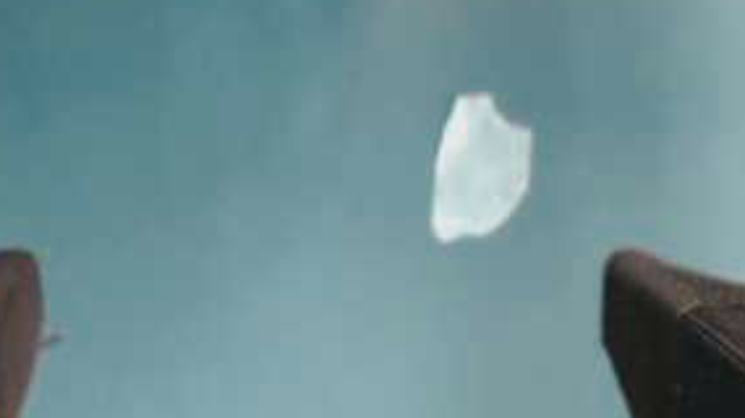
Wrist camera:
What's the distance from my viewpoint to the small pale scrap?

Around 8.2 inches.

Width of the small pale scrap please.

I'd put it at 0.5 inches.

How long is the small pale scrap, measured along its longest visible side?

That's around 0.7 inches.

